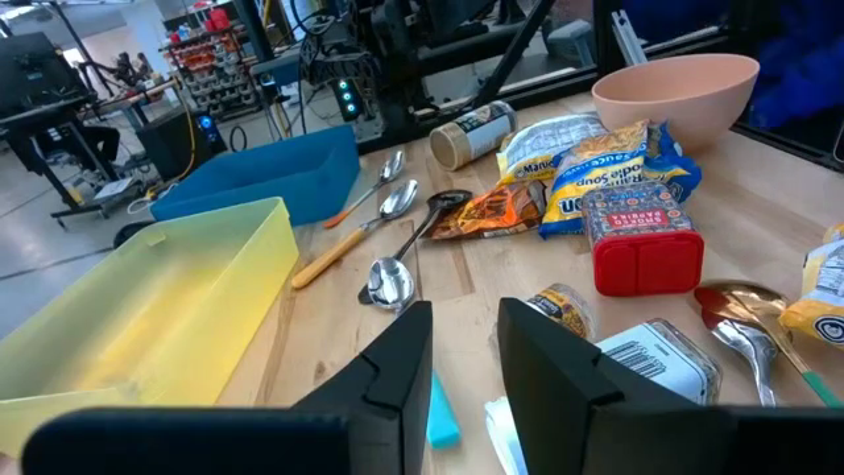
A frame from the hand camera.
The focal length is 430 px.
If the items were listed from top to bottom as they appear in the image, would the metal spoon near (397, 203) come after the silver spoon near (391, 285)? no
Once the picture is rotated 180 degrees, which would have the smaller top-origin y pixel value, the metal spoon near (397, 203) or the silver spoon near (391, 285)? the silver spoon
